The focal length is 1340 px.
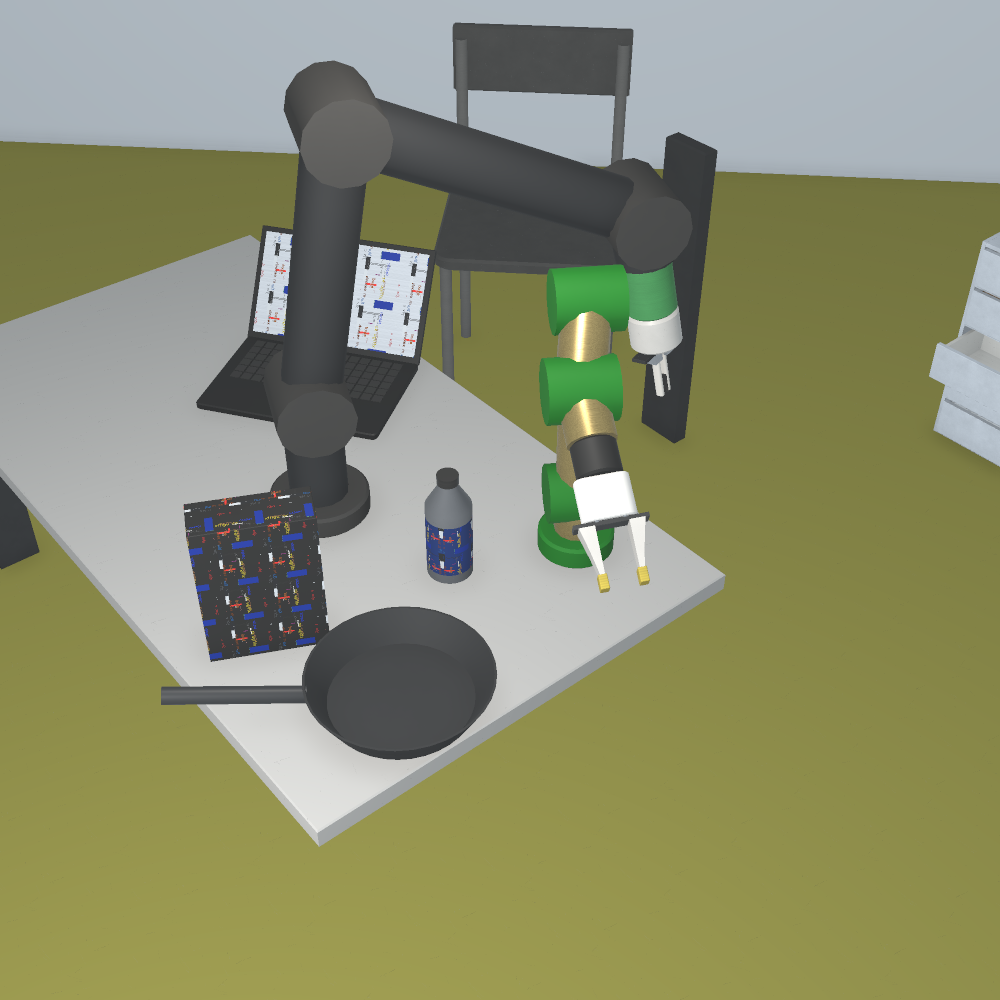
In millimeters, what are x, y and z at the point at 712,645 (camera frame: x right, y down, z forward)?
(438, 300, 2750)

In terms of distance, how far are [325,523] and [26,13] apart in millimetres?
3144

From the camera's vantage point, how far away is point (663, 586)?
6.007 ft

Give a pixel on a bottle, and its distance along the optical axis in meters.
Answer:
[449, 529], 1.771 meters

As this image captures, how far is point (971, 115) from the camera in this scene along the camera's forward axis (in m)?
4.217

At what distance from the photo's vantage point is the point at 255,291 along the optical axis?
2280mm

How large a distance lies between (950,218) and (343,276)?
118.60 inches

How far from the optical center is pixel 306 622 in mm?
1715

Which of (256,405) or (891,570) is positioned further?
(891,570)

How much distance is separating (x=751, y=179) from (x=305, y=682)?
3.195m

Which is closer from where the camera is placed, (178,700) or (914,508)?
(178,700)

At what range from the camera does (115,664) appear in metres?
2.705

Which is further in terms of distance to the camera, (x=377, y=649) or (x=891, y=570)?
(x=891, y=570)

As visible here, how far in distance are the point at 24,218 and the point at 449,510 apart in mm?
2918

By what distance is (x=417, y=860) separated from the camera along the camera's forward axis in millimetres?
2347

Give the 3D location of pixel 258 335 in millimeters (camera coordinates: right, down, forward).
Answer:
(-413, -281, 2285)

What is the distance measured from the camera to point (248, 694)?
5.268ft

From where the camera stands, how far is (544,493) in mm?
1845
